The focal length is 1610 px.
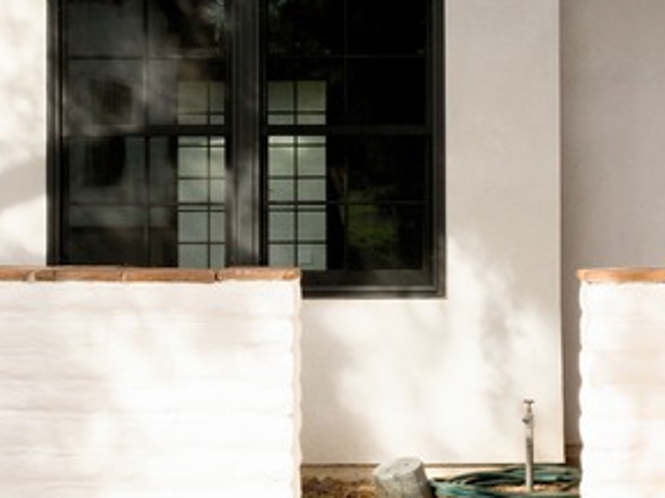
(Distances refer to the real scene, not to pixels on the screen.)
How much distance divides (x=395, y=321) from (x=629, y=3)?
76.7 inches

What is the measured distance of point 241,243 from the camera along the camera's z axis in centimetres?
750

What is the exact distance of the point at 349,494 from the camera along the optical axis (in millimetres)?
7392

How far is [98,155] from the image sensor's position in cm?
751

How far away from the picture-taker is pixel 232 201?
7494 millimetres

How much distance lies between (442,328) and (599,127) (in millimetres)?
1296

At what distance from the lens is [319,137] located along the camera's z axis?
752 cm

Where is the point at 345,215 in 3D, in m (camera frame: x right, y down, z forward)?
(0.06, -0.16, 7.56)

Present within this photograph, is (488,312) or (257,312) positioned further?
(488,312)

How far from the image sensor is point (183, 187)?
7521 mm

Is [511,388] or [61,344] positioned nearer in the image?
[61,344]

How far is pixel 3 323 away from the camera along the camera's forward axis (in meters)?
5.55

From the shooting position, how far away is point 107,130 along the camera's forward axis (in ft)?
24.6

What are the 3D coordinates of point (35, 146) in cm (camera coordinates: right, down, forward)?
(-137, -48, 747)

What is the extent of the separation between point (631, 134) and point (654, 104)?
7.3 inches

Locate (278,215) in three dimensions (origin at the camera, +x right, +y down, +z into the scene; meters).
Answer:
(-0.25, -0.16, 7.55)

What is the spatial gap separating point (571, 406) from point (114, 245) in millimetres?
2387

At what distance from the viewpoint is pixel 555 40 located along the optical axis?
7.47 meters

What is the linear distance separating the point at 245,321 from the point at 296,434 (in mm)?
424

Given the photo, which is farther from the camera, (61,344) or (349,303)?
(349,303)

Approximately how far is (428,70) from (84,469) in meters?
2.82
